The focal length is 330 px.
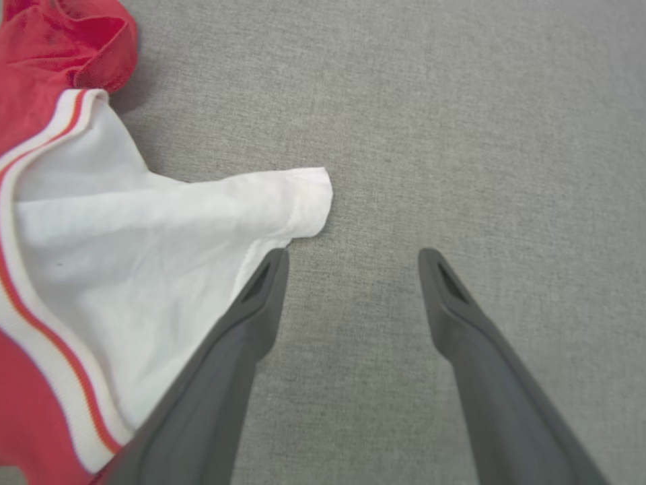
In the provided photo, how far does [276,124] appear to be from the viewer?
0.575ft

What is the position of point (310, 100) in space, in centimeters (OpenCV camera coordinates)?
(-0.7, -7.9, 18.1)

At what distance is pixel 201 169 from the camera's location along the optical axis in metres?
0.17

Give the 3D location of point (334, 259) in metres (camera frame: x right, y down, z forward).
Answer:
(0.006, 0.008, 0.161)

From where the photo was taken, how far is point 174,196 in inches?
5.43

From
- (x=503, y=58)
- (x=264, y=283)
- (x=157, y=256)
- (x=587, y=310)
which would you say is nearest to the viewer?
(x=264, y=283)

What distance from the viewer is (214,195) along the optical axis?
0.14 metres

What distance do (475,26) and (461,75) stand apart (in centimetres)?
5.0

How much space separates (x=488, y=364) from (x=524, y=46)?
0.24 m

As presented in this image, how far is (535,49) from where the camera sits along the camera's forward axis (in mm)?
212

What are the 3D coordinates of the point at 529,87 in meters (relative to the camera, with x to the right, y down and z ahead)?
(0.135, -0.101, 0.200)

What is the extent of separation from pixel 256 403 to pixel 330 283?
0.06 m

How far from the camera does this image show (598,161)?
0.19 m

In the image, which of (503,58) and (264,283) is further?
(503,58)

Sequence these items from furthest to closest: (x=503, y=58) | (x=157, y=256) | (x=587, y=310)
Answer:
(x=503, y=58) > (x=587, y=310) > (x=157, y=256)

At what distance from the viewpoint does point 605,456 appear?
0.15m

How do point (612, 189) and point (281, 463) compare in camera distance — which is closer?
point (281, 463)

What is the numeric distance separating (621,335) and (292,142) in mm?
210

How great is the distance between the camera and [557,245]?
0.17m

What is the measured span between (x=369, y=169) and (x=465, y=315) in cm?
11.2

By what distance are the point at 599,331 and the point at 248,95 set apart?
230 mm

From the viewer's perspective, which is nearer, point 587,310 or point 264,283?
point 264,283

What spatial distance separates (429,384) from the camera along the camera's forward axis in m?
0.15
